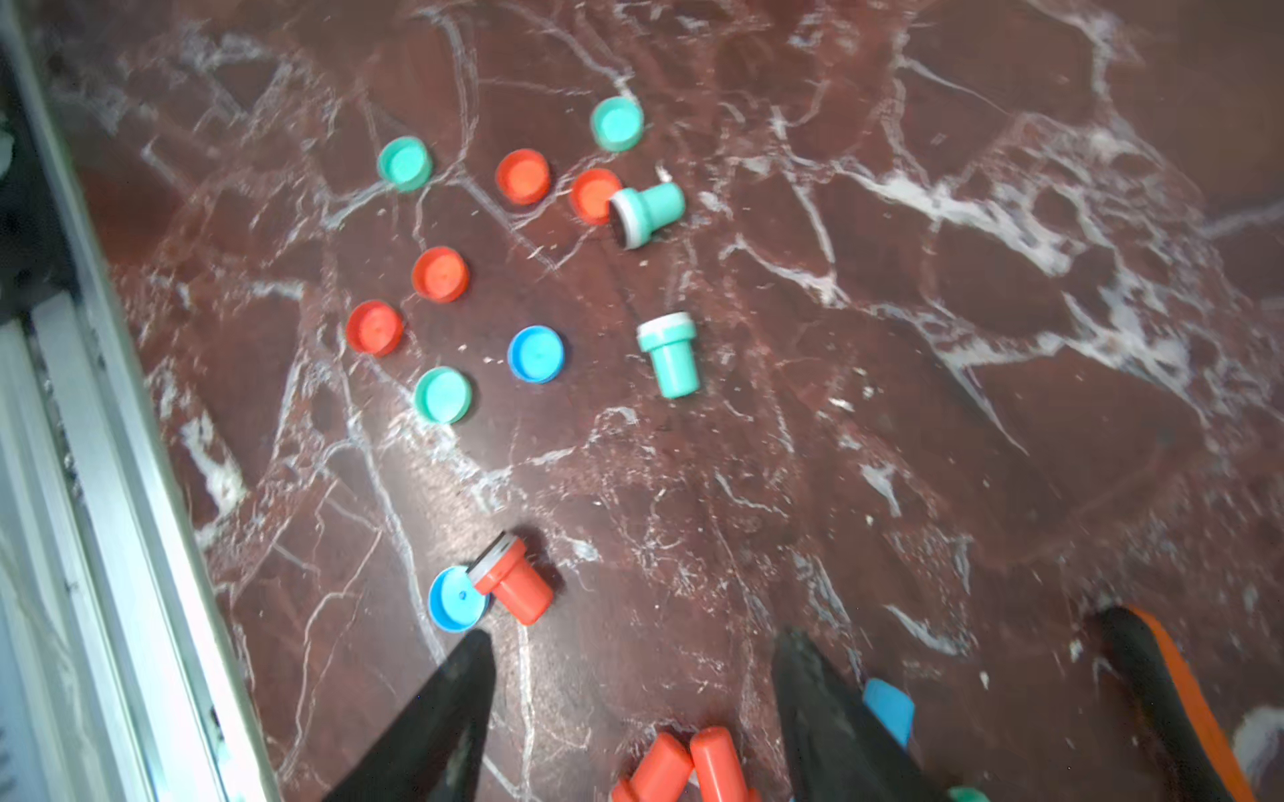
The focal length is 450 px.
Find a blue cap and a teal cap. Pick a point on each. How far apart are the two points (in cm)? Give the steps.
Blue cap: at (537, 352), depth ≈ 23.0 cm
Teal cap: at (443, 391), depth ≈ 23.1 cm
Offset in the image plane ≈ 5.1 cm
Depth offset = 23.1 - 23.0 = 0.1 cm
Total distance = √(offset in the image plane² + depth offset²) = √(5.1² + 0.1²) = 5.1 cm
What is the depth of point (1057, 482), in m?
0.205
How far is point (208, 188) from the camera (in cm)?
26.4
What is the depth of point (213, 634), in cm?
21.9
